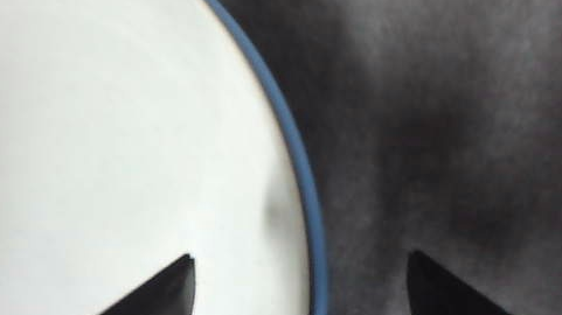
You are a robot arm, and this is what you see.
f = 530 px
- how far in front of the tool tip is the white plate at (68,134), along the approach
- Roughly 5.2 cm.
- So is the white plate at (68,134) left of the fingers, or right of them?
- It's left for the white plate at (68,134).
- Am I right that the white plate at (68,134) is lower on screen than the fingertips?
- No.
